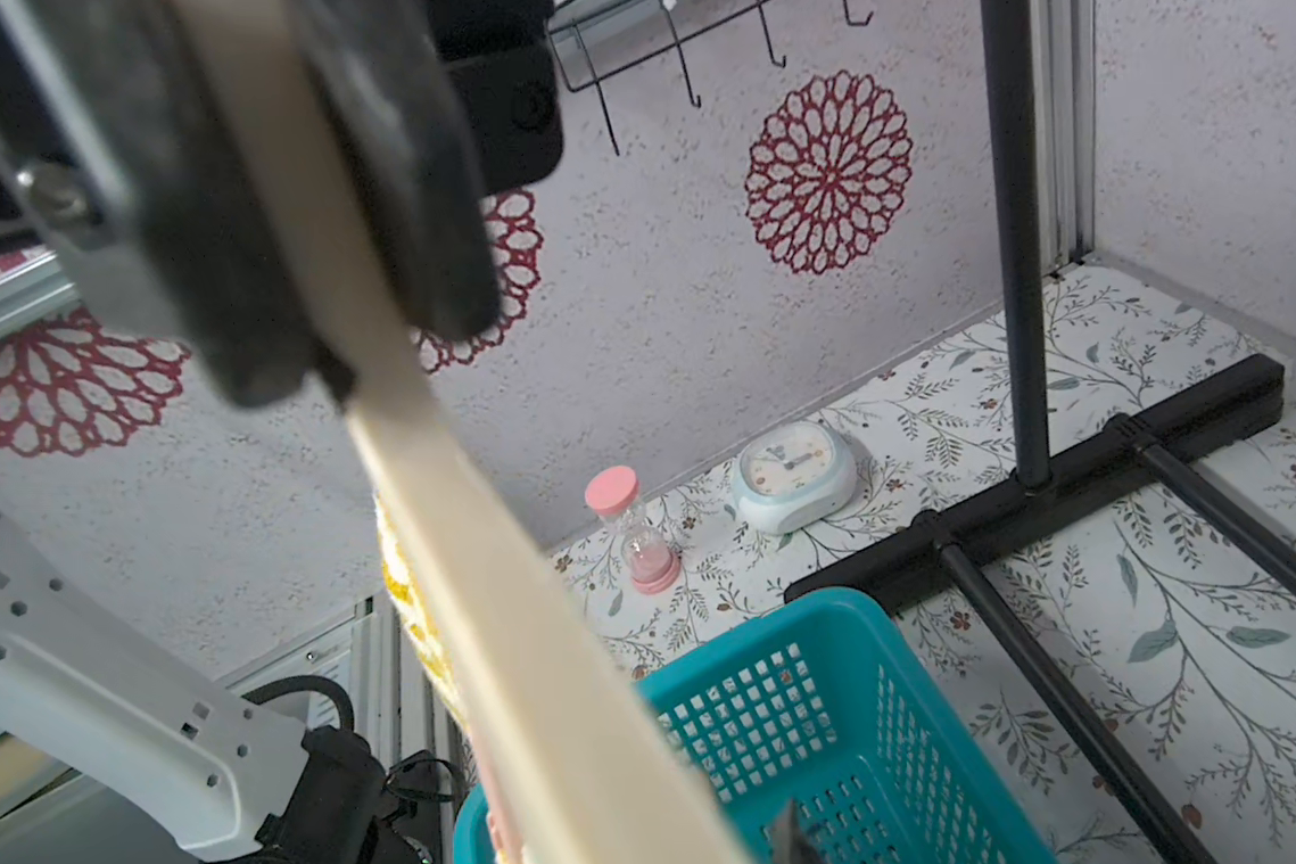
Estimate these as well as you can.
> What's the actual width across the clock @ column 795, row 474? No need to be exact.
Around 11 centimetres.
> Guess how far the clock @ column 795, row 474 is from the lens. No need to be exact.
Around 65 centimetres.
